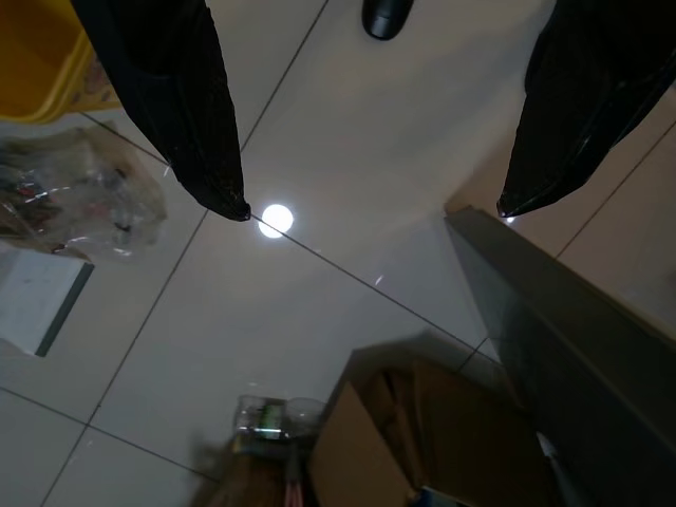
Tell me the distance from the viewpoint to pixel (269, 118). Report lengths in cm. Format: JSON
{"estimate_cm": 70.2}
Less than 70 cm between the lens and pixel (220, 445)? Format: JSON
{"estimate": false}
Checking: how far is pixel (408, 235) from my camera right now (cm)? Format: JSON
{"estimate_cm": 80.7}
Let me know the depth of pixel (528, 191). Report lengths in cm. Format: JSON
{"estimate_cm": 9.8}
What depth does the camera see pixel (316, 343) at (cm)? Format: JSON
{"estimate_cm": 86.8}
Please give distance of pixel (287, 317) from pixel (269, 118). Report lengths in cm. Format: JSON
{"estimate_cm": 37.8}
